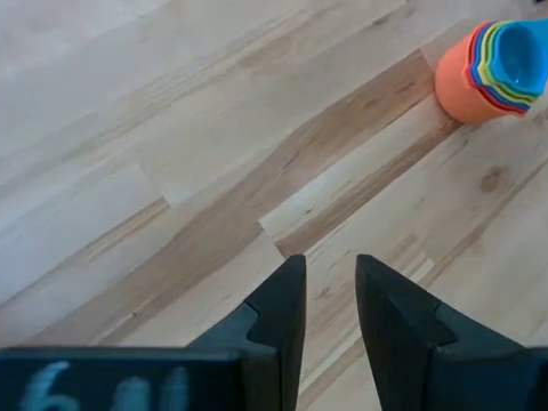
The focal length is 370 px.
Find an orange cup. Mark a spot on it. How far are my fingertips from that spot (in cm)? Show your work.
Where the fingertips would meet: pixel (336, 273), depth ≈ 11.0 cm
Orange cup: pixel (465, 104), depth ≈ 33.4 cm
Forward = object depth − fingertip depth = 33.4 − 11.0 = 22.4 cm
Right of the fingertips ≈ 13.8 cm
Down from the fingertips ≈ -11.4 cm
Distance = √(forward² + right² + down²) = √(22.4² + 13.8² + (-11.4)²) = 28.7 cm
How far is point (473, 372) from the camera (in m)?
0.048
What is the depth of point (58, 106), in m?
0.256
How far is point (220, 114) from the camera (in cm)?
29.3
